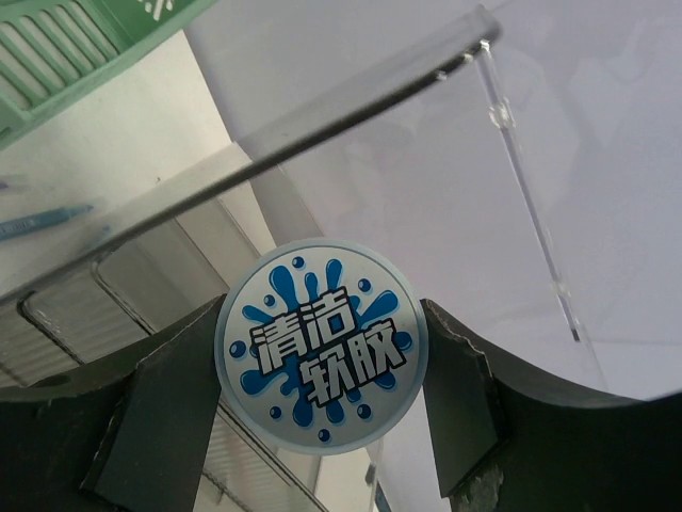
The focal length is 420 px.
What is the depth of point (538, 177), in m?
0.472
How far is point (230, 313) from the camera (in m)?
0.139
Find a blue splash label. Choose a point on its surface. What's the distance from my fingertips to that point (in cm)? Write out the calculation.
Where the fingertips would meet: at (323, 309), depth ≈ 14.9 cm
Blue splash label: at (323, 344), depth ≈ 13.6 cm
Forward = object depth − fingertip depth = 13.6 − 14.9 = -1.3 cm
Right of the fingertips ≈ 0.0 cm
Down from the fingertips ≈ 1.0 cm
Total distance = √(forward² + right² + down²) = √((-1.3)² + 0.0² + 1.0²) = 1.6 cm
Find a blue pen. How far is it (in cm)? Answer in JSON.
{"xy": [15, 228], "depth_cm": 28.8}
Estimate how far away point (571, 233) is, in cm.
47.8
